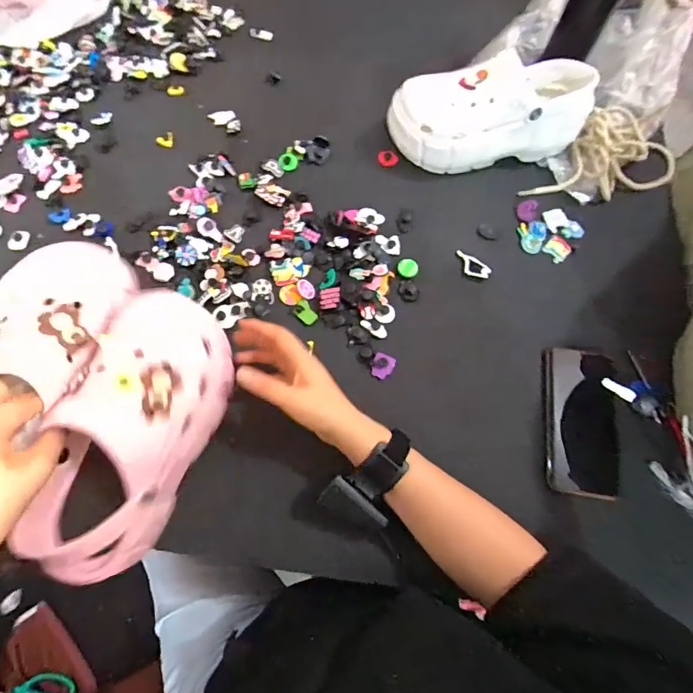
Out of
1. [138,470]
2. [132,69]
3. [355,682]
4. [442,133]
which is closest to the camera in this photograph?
[138,470]

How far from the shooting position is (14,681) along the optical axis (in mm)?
604

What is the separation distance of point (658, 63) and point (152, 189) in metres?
0.726

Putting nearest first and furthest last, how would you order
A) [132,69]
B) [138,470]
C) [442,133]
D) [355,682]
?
[138,470], [355,682], [442,133], [132,69]

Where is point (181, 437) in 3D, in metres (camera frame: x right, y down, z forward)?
(-0.149, 0.082, 0.368)

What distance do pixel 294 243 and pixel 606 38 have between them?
58.4 cm

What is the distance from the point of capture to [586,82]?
533 millimetres

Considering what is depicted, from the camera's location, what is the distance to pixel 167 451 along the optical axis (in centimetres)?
35.6

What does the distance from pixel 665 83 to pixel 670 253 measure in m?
0.269

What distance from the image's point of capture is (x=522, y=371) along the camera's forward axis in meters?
0.492

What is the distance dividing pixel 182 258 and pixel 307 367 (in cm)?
23.0

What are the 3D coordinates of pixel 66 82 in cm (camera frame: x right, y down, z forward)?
(-39.9, -37.4, 59.9)

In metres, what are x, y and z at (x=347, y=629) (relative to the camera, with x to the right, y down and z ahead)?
(0.000, 0.302, 0.434)

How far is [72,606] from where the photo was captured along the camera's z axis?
647 millimetres

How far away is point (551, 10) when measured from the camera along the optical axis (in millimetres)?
668

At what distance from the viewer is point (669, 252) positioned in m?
0.563

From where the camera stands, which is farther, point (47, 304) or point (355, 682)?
point (355, 682)

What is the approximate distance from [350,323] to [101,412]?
0.906ft

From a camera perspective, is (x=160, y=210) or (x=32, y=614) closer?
(x=160, y=210)

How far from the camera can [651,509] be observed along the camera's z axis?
47.7 cm

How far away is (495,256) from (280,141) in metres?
0.342

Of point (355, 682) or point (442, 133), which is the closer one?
point (355, 682)

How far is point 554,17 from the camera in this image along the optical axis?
0.664 meters
